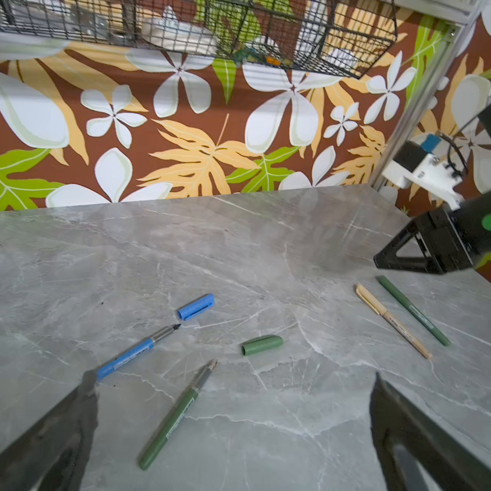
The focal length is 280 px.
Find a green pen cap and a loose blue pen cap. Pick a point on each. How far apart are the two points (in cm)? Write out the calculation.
Green pen cap: pixel (262, 345), depth ≈ 36.7 cm
Loose blue pen cap: pixel (196, 306), depth ≈ 38.9 cm
Offset across the image ≈ 10.1 cm
Depth offset = 38.9 - 36.7 = 2.2 cm
Total distance = √(offset across the image² + depth offset²) = √(10.1² + 2.2²) = 10.3 cm
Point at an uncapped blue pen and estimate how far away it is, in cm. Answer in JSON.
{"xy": [137, 352], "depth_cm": 33.0}
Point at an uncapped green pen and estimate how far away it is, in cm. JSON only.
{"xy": [177, 414], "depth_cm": 29.2}
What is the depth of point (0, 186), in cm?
44.9
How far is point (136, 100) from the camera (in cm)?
45.1
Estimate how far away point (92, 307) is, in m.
0.372
